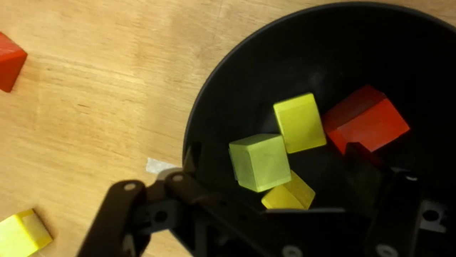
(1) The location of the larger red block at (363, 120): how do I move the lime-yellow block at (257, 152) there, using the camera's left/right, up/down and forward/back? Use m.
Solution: 0.062 metres right, 0.020 metres up, 0.018 metres back
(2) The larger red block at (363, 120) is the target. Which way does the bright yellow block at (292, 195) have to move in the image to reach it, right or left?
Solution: Right
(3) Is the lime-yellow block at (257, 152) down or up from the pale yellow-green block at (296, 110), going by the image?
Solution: Down
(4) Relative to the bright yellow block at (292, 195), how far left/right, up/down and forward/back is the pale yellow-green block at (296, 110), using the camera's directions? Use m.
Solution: 0.001 metres right, 0.062 metres up, 0.010 metres back
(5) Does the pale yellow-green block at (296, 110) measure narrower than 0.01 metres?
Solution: No
